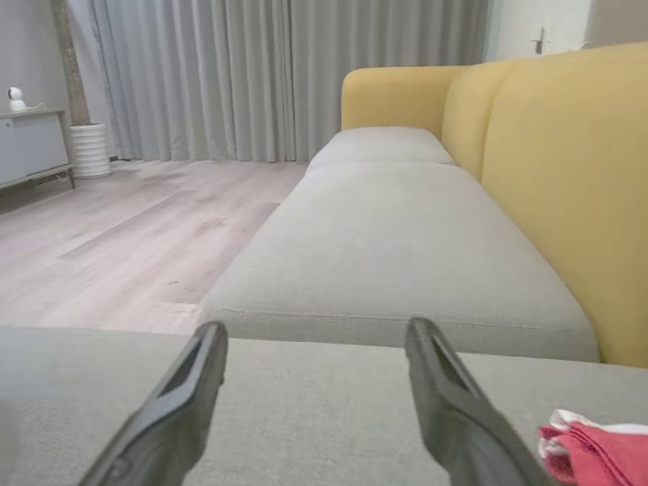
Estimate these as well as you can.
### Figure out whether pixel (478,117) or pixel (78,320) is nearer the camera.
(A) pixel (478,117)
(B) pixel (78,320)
(B)

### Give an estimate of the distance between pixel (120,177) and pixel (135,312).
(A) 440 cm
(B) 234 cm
(B)

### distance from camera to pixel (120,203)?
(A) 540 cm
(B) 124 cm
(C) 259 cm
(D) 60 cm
(C)

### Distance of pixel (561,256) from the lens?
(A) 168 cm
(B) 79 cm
(B)

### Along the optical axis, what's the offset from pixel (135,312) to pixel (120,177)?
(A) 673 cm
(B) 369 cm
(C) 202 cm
(C)

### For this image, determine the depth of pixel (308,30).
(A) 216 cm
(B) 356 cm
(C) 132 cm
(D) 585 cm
(B)

